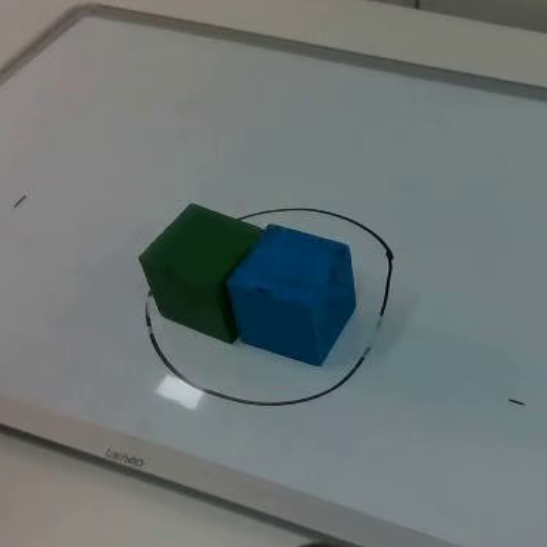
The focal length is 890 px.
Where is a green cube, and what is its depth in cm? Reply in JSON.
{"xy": [196, 265], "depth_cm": 46.8}
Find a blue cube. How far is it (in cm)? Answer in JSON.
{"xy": [293, 296], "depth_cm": 44.9}
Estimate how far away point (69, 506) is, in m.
0.439
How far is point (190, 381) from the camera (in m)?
0.482
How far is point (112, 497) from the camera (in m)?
0.441
